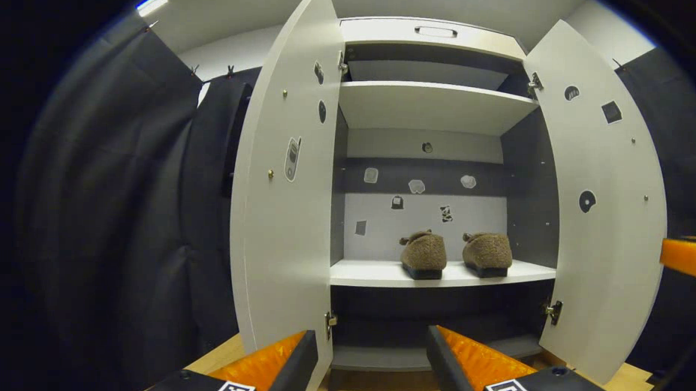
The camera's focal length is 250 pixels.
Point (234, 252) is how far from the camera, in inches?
6.7in
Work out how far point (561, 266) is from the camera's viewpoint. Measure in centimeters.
33.1cm
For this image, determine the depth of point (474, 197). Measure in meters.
0.673m
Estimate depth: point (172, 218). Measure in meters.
0.740m
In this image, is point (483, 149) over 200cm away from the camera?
no
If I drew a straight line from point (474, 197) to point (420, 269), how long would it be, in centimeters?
41.1cm
